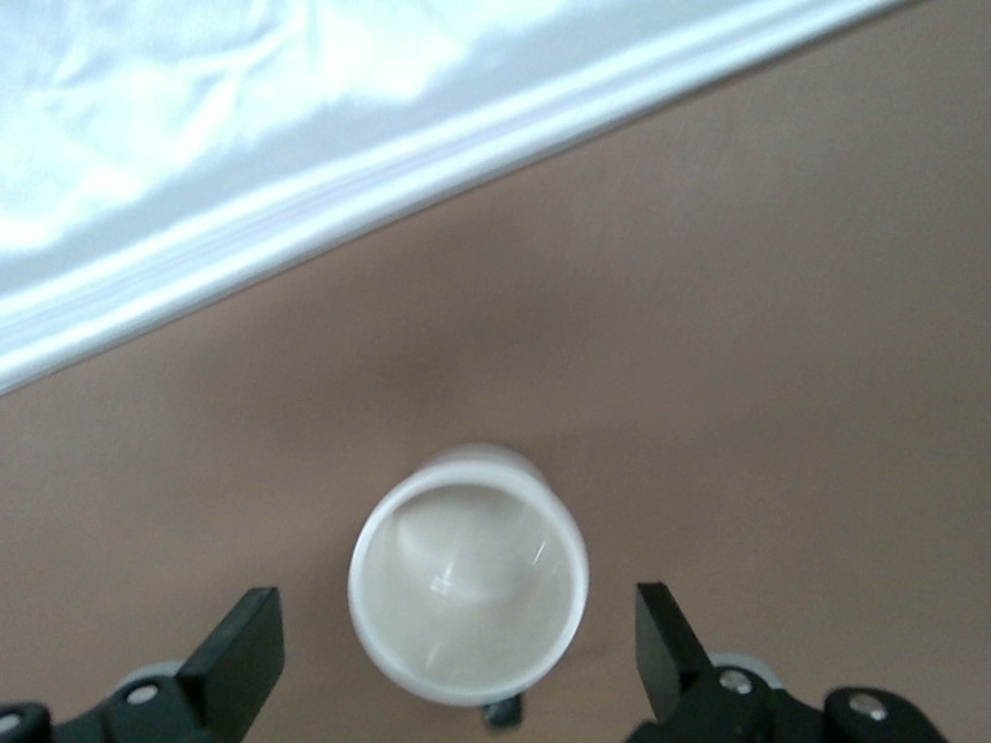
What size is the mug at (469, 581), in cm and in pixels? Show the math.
Actual size ≈ 10.0 cm
Edges: (372, 657), (565, 507)
Apparent size = √((565 − 372)² + (657 − 507)²) = 244 px
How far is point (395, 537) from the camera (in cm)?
29.8
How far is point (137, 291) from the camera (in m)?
0.323
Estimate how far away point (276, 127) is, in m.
0.318
